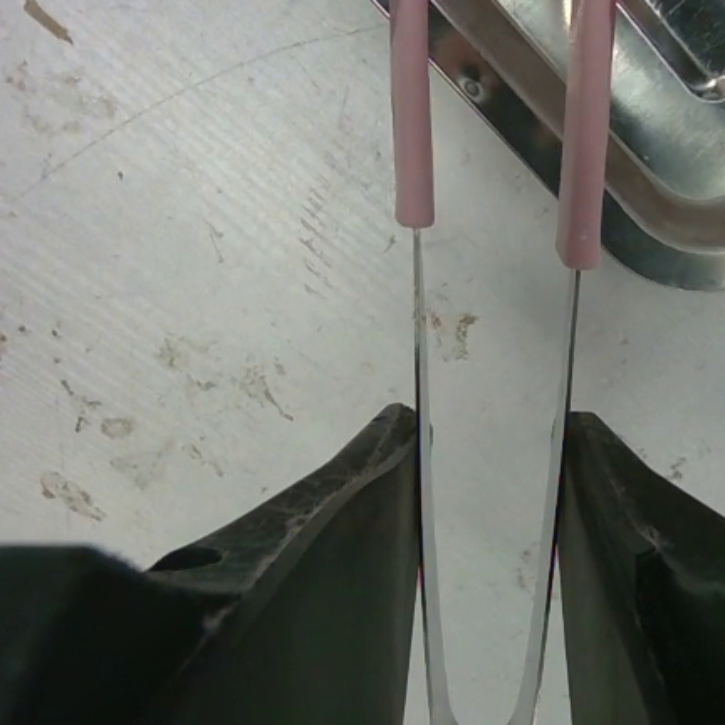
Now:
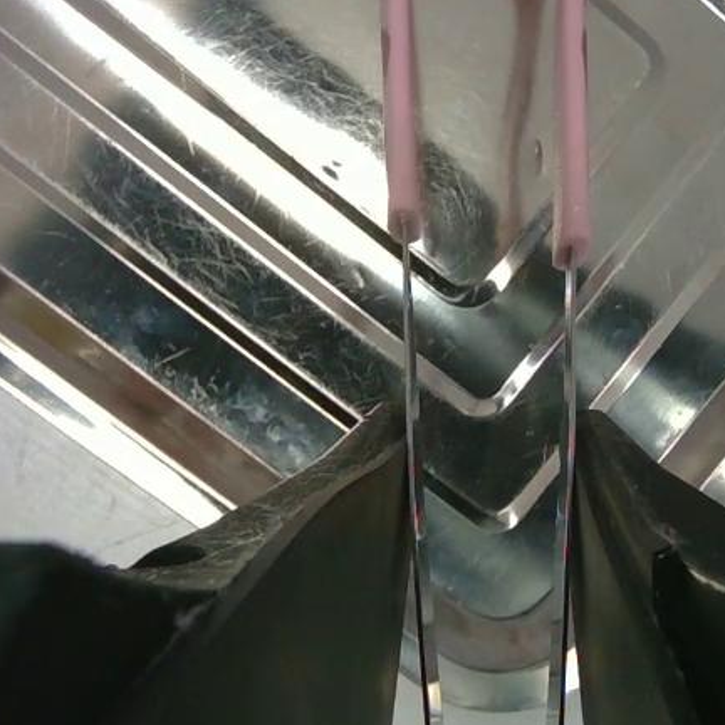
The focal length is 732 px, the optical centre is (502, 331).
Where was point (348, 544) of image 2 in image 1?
on the gripper
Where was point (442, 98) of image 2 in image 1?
out of view
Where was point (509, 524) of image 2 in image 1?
out of view
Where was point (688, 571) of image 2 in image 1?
on the gripper
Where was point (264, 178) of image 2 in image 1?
out of view
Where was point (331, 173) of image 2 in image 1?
out of view
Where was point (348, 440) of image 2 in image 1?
on the gripper
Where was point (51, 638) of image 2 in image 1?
on the gripper
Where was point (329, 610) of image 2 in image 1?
on the gripper
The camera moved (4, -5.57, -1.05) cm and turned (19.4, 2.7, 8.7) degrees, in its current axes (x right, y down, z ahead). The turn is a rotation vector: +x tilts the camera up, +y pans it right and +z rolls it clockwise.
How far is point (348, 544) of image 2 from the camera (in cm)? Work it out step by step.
In image 1: it moves with the camera, so can't triangulate
Depth: about 8.3 cm
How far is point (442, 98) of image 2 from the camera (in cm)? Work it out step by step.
In image 1: out of view, so can't triangulate
Depth: about 19.2 cm
